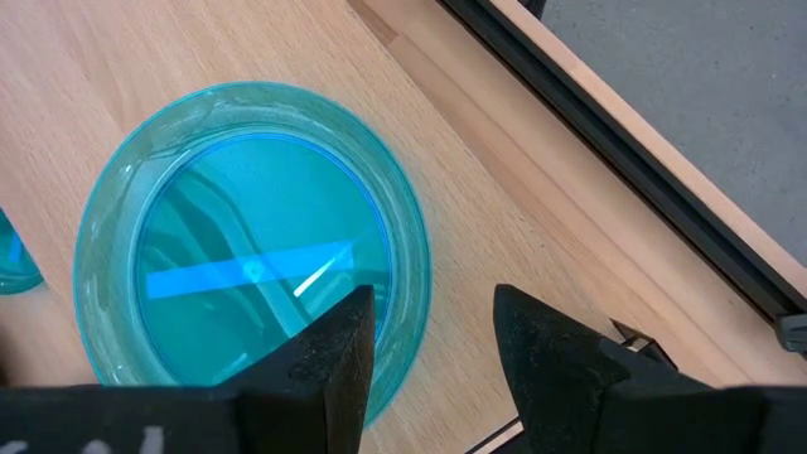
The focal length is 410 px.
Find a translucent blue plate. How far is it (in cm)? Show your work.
Position in the image: (254, 212)
Endpoints: (83, 218), (430, 268)
Apparent span = sqrt((430 - 83)^2 + (268 - 218)^2) = 351 px
Physical span: about 15.3 cm
Depth = focal length * physical span / apparent span = 410 * 15.3 / 351 = 17.9 cm
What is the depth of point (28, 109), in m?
0.205
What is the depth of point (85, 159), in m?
0.198
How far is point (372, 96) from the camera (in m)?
0.175
